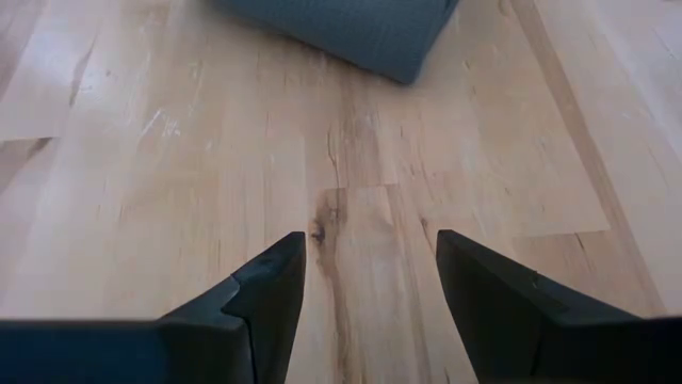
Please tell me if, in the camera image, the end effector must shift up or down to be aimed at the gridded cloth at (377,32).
Up.

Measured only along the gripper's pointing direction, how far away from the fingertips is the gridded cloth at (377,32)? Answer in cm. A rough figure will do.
9 centimetres.

